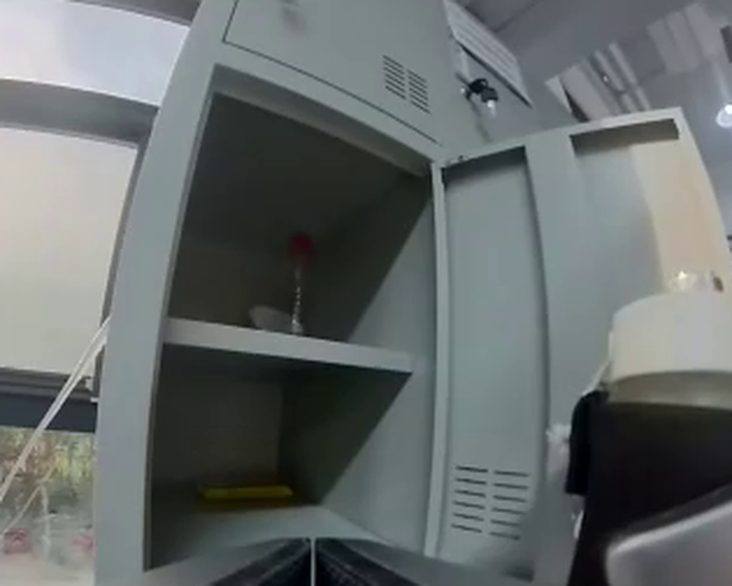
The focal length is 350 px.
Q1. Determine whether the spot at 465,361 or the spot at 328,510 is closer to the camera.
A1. The spot at 465,361

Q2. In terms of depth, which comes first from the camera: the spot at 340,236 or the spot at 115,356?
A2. The spot at 115,356

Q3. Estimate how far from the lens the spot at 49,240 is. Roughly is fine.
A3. 715 mm

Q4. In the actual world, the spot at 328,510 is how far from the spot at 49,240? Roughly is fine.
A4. 952 mm

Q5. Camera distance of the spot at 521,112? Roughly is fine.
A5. 612 mm

